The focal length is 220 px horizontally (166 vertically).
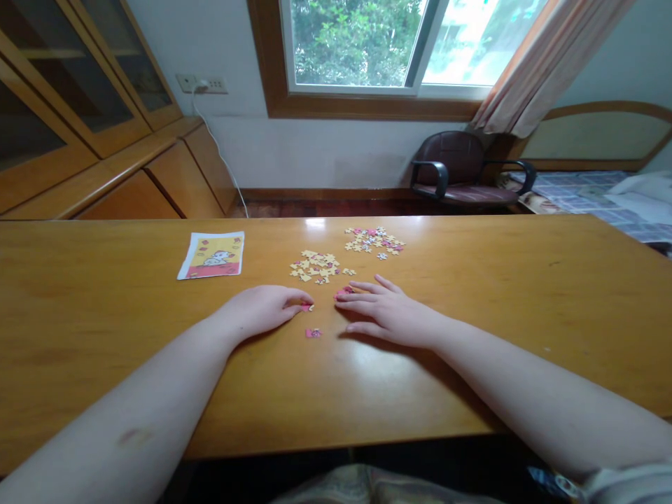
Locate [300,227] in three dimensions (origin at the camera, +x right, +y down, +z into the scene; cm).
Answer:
(-8.4, -7.6, 51.2)

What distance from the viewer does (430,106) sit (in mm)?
1341

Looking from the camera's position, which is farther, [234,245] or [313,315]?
[234,245]

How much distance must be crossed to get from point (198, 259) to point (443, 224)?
568 mm

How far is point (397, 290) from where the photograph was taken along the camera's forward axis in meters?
0.340

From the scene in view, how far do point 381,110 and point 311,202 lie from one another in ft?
2.974

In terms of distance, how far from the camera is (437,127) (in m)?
1.483

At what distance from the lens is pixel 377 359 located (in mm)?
301

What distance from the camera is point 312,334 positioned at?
0.322m

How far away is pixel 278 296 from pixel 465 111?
188.5 cm

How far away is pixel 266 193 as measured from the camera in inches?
70.50

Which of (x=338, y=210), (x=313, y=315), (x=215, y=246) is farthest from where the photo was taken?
(x=338, y=210)

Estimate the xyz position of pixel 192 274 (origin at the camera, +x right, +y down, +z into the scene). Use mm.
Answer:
(-263, 54, 390)

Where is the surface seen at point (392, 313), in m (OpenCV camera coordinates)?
(0.072, 0.104, 0.283)

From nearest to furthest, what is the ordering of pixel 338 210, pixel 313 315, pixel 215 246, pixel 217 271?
pixel 313 315
pixel 217 271
pixel 215 246
pixel 338 210

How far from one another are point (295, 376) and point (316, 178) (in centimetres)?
183.9

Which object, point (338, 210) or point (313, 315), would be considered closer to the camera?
point (313, 315)

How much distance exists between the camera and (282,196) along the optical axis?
1.803 meters

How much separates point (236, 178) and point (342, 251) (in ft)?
5.156

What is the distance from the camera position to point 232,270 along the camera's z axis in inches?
15.95

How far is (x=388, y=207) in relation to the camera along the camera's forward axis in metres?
1.857

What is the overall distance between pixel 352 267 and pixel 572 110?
1.980 metres
